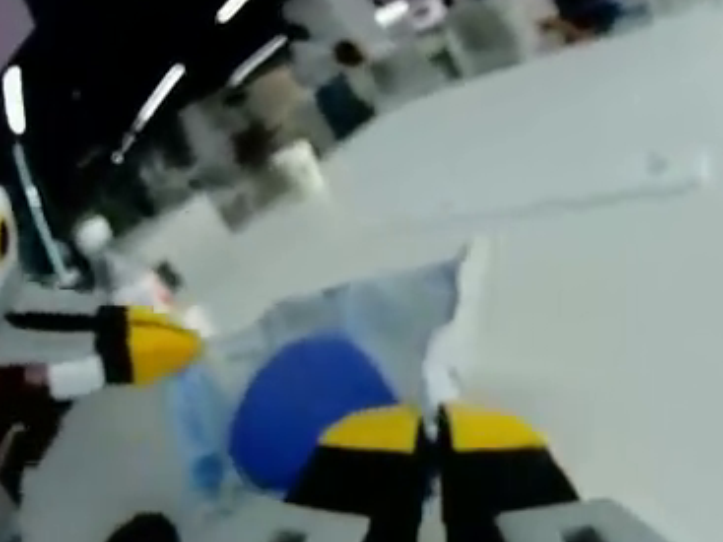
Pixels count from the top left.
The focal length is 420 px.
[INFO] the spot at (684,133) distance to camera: 26 centimetres
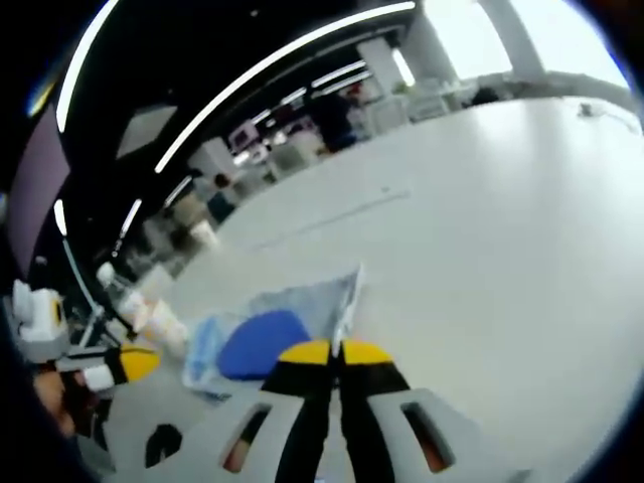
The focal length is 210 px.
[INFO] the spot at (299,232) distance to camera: 36 centimetres
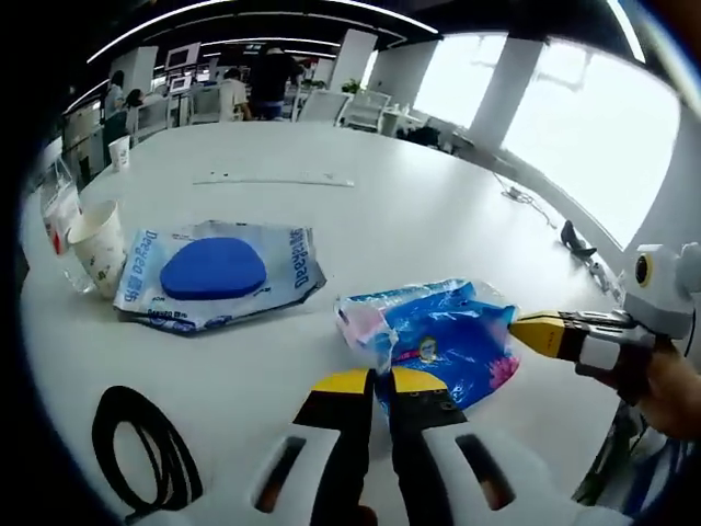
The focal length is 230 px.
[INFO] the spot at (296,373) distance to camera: 15 centimetres
